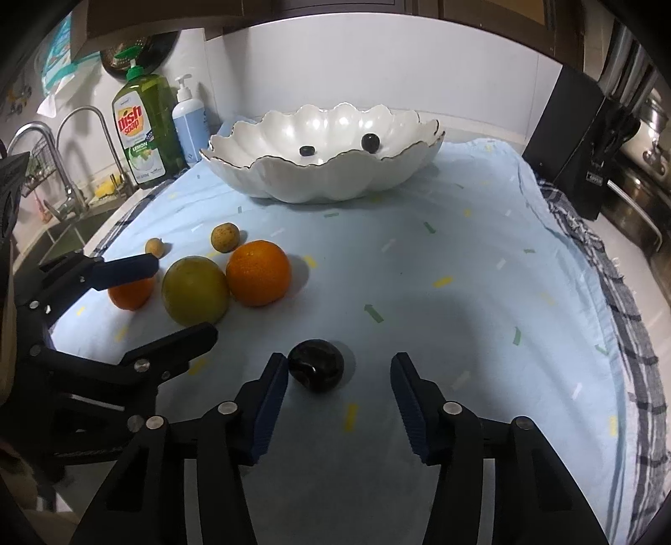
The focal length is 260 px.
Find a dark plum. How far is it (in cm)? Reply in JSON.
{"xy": [316, 365], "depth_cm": 12.0}
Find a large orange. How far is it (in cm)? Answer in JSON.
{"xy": [258, 273], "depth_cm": 15.2}
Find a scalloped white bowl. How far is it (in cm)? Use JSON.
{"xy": [318, 185], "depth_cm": 20.0}
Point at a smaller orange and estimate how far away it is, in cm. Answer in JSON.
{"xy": [130, 291], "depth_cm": 15.9}
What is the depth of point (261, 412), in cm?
7.5
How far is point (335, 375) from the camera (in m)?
0.121
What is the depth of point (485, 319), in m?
0.149
